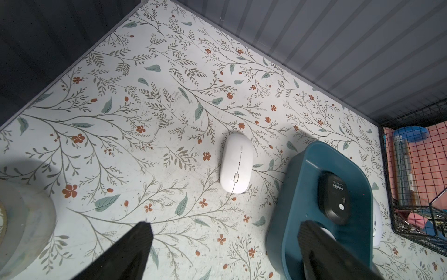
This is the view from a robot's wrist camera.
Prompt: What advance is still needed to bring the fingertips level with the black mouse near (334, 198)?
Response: 169 mm.

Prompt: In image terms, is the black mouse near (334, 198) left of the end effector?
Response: No.

